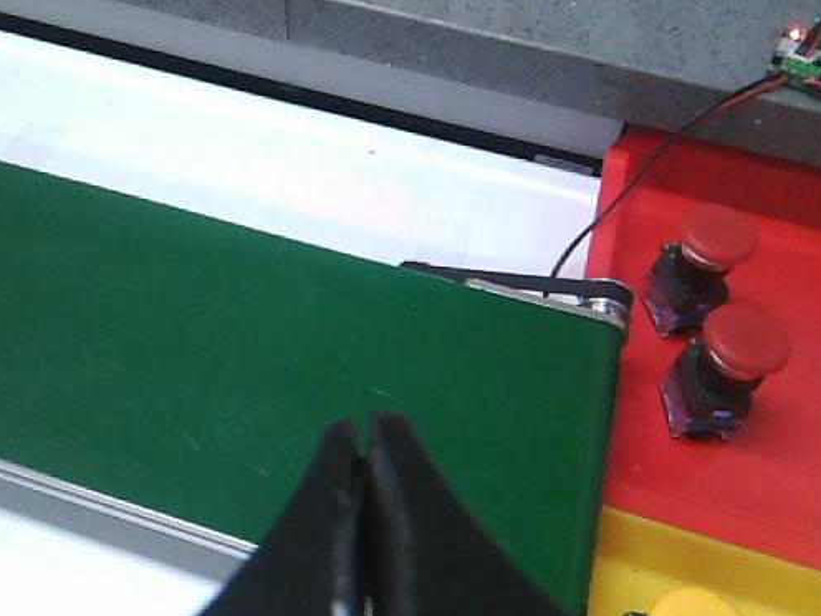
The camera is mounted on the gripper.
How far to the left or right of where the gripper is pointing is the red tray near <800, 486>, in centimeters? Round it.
Should be 21 cm to the right.

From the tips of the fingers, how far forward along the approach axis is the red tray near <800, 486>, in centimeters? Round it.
24 cm or so.

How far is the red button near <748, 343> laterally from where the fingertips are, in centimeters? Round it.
About 17 cm to the right, I think.

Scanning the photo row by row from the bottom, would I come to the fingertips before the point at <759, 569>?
No.

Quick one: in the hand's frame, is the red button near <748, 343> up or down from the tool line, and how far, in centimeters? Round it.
Move 9 cm down.

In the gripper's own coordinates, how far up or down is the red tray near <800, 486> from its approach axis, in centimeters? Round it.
Go 18 cm down.

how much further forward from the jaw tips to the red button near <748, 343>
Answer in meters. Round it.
About 0.24 m along the axis.

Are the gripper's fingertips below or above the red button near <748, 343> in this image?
The gripper's fingertips appear below the red button near <748, 343> in the image.

